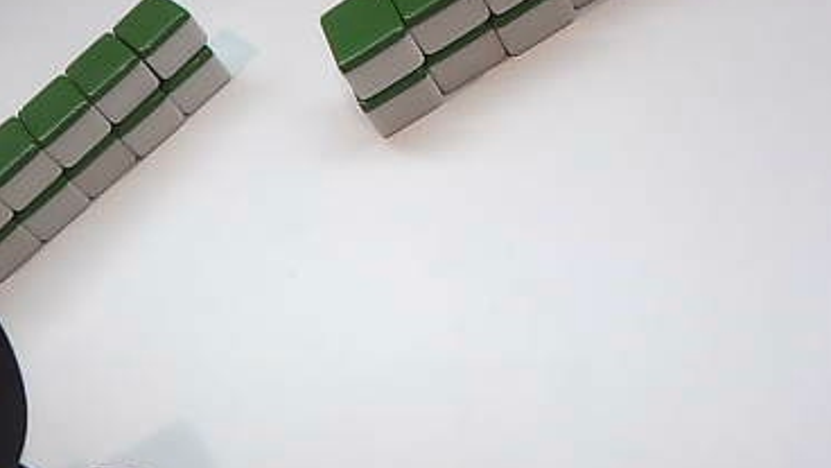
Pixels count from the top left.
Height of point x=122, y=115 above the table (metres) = 0.025
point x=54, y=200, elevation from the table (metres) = 0.015
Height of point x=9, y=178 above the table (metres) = 0.041
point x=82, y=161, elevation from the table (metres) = 0.021
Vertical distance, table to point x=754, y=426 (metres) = 0.000
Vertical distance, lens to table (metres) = 0.282
